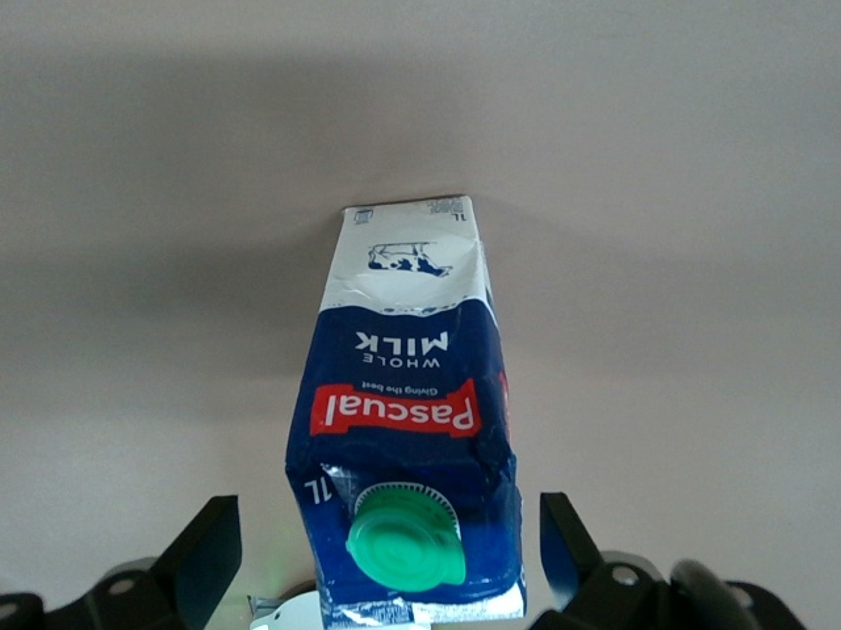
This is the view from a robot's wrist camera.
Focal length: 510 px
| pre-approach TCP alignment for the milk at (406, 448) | 0.6 cm right, then 2.3 cm up. |
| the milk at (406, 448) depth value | 14.9 cm. |
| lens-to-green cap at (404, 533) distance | 14.1 cm. |
